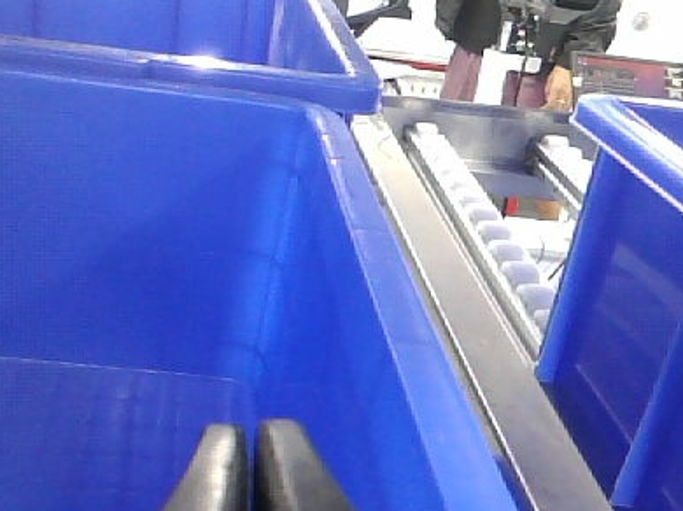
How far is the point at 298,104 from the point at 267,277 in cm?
8.8

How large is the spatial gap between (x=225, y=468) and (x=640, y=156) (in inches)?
13.93

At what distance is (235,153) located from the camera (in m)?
0.408

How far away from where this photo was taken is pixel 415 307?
25.2 cm

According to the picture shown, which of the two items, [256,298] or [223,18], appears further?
[223,18]

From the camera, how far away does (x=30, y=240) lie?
41.3 centimetres

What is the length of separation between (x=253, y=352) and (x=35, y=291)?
0.382 feet

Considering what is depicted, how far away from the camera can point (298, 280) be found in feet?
1.226

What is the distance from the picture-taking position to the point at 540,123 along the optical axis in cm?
103.7

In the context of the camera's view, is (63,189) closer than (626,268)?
Yes

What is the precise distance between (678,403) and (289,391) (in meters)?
0.175

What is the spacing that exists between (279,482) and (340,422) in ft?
0.567

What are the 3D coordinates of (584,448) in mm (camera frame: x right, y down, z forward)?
(127, 103, 476)

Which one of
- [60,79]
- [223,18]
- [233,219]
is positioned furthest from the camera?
[223,18]

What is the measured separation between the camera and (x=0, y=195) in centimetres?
40.1

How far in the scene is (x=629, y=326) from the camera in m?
0.450

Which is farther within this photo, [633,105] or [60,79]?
[633,105]

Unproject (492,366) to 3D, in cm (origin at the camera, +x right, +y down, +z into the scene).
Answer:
(8.8, 6.5, 51.8)

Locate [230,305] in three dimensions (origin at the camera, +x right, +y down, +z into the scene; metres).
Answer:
(-0.057, 0.026, 0.442)

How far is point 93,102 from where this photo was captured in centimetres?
38.9

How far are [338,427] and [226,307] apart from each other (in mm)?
185

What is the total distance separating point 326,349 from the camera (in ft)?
0.992

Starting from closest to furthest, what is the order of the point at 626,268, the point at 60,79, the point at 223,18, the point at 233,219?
1. the point at 60,79
2. the point at 233,219
3. the point at 626,268
4. the point at 223,18
